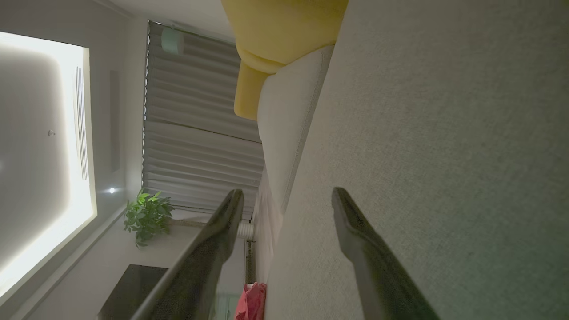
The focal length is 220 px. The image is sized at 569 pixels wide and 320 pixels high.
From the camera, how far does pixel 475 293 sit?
0.111 metres

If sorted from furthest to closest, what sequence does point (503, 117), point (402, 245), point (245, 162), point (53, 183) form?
point (245, 162)
point (53, 183)
point (402, 245)
point (503, 117)

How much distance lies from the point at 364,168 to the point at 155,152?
14.068 feet

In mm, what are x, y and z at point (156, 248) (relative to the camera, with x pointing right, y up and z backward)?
(-1925, -1060, -3248)

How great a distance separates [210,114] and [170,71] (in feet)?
2.838

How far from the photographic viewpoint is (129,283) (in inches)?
100.89

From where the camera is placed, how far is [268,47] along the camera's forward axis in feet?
3.429

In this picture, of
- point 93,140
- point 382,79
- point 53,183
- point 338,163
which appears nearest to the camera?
point 382,79

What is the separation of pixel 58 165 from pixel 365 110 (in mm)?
3385

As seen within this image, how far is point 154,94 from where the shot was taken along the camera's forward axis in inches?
136.42

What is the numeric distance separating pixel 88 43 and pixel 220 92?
1697 millimetres

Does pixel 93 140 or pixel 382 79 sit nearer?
pixel 382 79

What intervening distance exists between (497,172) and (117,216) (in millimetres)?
4682

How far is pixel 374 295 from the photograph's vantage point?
62mm

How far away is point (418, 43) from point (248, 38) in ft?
3.405

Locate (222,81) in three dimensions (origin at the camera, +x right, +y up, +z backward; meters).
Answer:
(-1.017, 1.557, -3.535)

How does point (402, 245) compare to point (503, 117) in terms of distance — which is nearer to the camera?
point (503, 117)

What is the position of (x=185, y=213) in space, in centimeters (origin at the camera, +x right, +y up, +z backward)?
(-187.6, -67.0, -411.3)

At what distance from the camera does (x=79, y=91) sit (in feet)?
7.901

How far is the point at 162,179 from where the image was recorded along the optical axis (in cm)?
397.9

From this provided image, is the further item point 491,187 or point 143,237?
point 143,237

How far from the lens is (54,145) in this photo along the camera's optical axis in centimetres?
225.6

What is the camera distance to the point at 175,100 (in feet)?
11.602
